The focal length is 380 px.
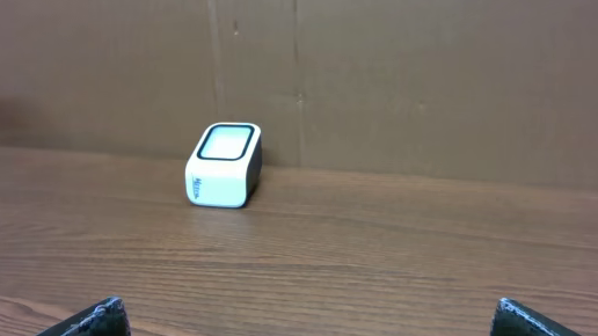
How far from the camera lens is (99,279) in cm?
39.8

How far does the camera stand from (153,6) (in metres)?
0.631

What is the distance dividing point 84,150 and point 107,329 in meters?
0.810

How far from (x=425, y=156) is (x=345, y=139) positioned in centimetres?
13.2

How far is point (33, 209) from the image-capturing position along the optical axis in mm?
547

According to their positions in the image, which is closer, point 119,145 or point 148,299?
point 148,299

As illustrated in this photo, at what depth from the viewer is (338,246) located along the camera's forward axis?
43.9 cm

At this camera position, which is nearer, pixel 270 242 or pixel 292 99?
pixel 270 242

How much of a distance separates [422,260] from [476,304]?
7.6 centimetres

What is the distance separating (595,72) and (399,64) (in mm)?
259

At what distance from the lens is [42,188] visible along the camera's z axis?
61.3 centimetres

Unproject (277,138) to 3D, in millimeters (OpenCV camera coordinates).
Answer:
(-36, -51, 657)

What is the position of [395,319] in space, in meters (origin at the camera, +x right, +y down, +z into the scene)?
(0.088, 0.137, 0.333)

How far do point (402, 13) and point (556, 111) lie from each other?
261 mm

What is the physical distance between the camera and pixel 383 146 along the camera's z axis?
24.14 inches

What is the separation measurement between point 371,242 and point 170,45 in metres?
0.470

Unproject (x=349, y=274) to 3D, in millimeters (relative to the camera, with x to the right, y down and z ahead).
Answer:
(54, 112, 392)

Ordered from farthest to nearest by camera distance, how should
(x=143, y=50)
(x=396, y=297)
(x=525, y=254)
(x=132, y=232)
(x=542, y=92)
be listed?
(x=143, y=50) → (x=542, y=92) → (x=132, y=232) → (x=525, y=254) → (x=396, y=297)

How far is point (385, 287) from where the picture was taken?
0.371 metres

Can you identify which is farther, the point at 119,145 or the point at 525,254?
the point at 119,145

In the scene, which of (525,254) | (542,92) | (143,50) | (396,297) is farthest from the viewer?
(143,50)

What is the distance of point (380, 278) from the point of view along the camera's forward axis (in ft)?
1.261

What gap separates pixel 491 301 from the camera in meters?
0.347
